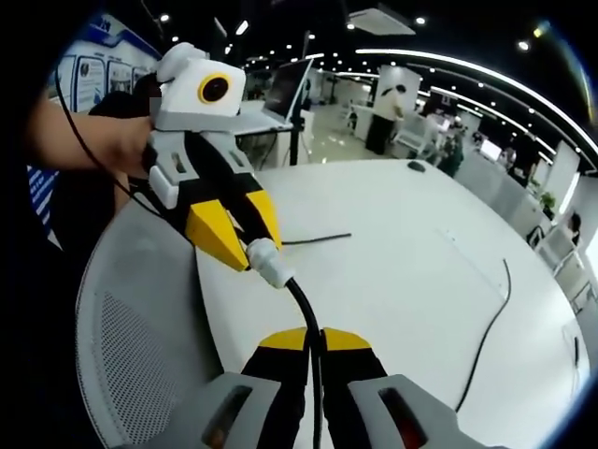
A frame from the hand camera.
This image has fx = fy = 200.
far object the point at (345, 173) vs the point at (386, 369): point at (345, 173)
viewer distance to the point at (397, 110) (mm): 2709
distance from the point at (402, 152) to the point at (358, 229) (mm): 3119
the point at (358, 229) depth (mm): 441
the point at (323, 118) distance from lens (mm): 4546
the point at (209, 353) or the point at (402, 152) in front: point at (209, 353)
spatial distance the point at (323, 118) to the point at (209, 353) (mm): 5377
